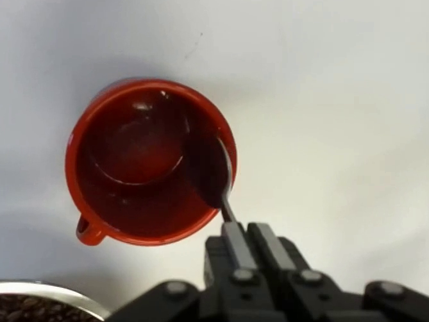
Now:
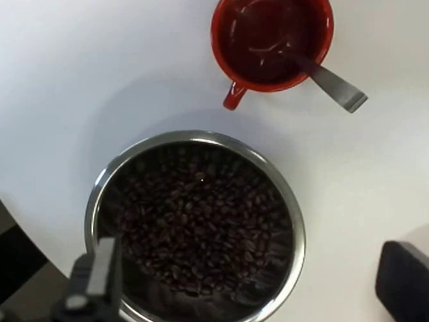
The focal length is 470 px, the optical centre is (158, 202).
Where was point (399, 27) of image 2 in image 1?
[291, 154]
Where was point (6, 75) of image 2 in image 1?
out of view
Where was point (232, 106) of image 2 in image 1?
[92, 243]
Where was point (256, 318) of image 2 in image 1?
out of view
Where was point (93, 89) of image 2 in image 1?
out of view
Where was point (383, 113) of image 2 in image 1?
hidden
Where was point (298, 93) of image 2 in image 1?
hidden
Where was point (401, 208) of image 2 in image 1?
out of view
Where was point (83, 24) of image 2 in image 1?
out of view
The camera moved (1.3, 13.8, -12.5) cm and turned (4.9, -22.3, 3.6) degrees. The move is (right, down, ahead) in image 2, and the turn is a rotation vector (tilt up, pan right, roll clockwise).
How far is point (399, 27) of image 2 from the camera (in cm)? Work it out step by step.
Match in image 1: (291, 154)
Lens distortion: small
With the camera's turn undone = (291, 154) rotated by (-4.9, 22.3, -3.6) degrees = (522, 172)
Disparity in y = 172 - 27 = 145 px
Pixels from centre = 172 - 202 = -30 px
Depth = (focal length * move down - pixels from centre * move ahead) / disparity = (470 * 13.8 - (-30) * (-12.5)) / 145 = (6486 - 375) / 145 = 6111 / 145 = 42.1 cm
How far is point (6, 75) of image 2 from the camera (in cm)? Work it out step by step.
Match in image 1: out of view, so can't triangulate
Estimated depth: about 50.7 cm
